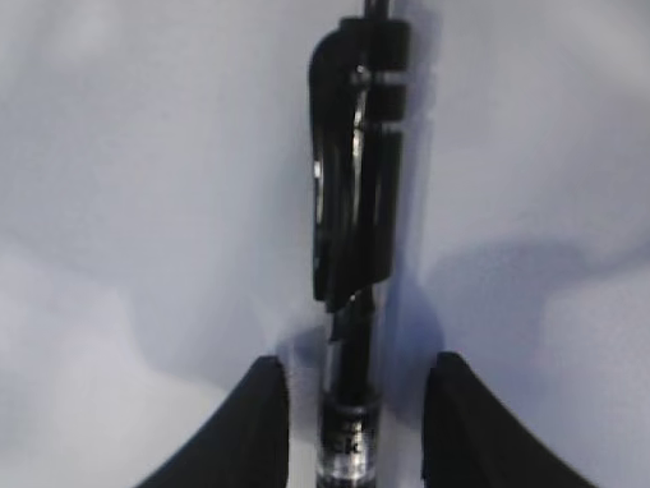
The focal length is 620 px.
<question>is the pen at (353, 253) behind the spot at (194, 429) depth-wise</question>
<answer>no</answer>
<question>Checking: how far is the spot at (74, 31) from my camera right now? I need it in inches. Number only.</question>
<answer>4.4</answer>
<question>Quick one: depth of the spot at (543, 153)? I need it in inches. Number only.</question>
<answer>4.3</answer>
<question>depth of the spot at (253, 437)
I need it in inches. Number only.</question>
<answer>3.5</answer>
